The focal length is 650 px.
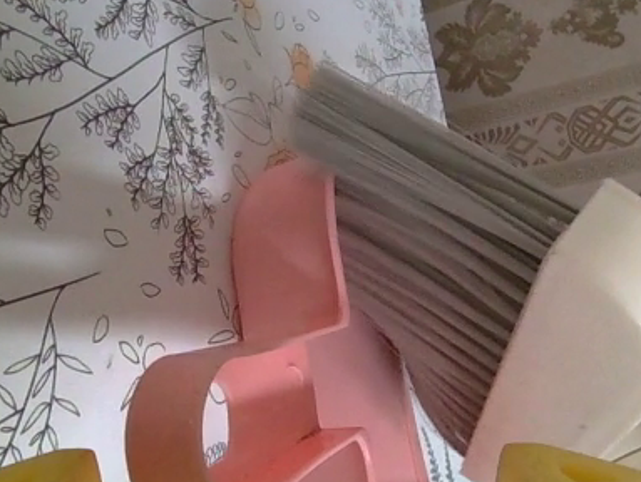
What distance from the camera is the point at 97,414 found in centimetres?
13.1

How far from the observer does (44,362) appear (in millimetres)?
121

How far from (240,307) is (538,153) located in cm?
33.0

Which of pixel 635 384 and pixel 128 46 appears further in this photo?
pixel 128 46

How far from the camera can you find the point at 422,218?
0.15 metres

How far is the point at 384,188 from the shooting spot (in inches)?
5.94

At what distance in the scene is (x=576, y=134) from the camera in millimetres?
438

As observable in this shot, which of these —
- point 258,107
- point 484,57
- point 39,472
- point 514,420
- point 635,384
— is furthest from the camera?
point 484,57

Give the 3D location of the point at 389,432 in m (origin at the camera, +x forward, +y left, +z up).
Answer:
(0.249, -0.026, -0.073)

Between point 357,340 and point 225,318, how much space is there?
7.6 centimetres

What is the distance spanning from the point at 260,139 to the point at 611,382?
0.12 meters

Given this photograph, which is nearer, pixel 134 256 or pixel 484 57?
pixel 134 256

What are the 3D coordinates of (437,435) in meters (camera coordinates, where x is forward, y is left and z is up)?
(0.300, -0.053, -0.089)

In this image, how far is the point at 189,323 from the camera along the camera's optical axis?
161 millimetres

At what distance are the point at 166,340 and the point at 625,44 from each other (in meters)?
0.38

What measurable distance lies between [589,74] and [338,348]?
303 mm

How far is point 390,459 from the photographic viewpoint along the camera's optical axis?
0.25m

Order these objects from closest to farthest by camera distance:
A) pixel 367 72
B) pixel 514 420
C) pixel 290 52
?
pixel 514 420, pixel 290 52, pixel 367 72

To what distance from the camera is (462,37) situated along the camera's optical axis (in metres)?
0.46

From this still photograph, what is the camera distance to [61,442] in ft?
0.40

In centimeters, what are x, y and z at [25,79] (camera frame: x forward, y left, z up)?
(12.8, 6.0, 3.3)

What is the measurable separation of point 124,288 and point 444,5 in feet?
1.28
